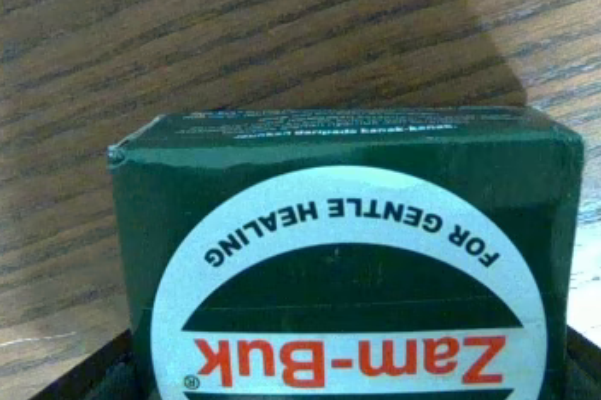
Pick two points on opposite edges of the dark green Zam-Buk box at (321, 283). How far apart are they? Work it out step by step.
Actual size ≈ 5.6 cm
Endpoints: (127, 283), (567, 283)
Size in pixels = 567 - 127 = 440 px
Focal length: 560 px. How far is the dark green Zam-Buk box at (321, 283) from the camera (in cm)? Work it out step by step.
Distance from the camera = focal length × actual size / size in pixels = 560 × 5.6 / 440 = 7.1 cm
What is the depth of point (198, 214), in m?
0.068
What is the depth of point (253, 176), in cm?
6.7
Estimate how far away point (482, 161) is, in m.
0.066
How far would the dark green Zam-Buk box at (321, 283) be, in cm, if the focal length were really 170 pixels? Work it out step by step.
Distance from the camera = focal length × actual size / size in pixels = 170 × 5.6 / 440 = 2.2 cm
